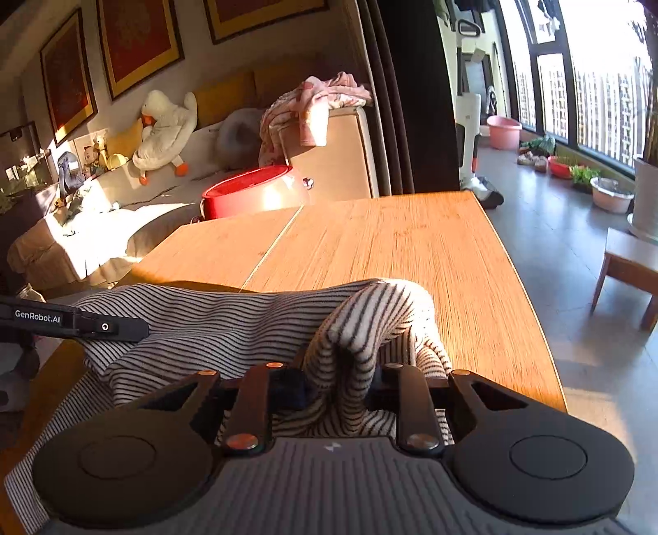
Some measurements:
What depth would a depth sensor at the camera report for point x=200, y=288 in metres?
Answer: 0.330m
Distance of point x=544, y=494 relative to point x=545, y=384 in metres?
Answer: 0.148m
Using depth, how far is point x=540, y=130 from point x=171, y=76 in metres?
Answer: 3.419m
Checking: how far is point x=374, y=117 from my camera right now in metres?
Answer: 0.909m
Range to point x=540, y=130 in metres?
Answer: 2.453m
